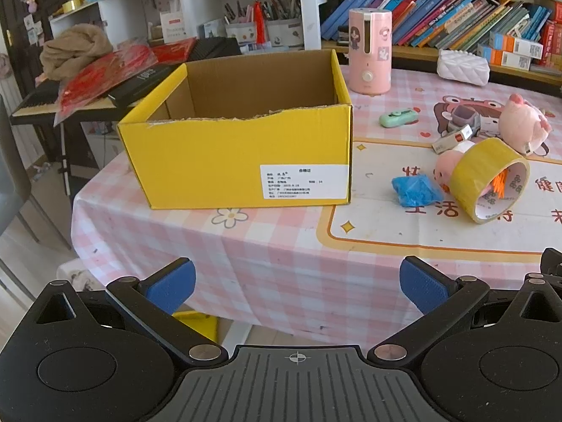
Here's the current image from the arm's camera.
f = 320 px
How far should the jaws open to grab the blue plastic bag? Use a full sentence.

The width across the blue plastic bag works out to 34 mm.

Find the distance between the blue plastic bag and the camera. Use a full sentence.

Relative to the camera, the blue plastic bag sits at a depth of 326 mm.

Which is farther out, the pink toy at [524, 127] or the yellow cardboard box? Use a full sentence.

Of the pink toy at [524, 127] and the yellow cardboard box, the one farther from the camera is the pink toy.

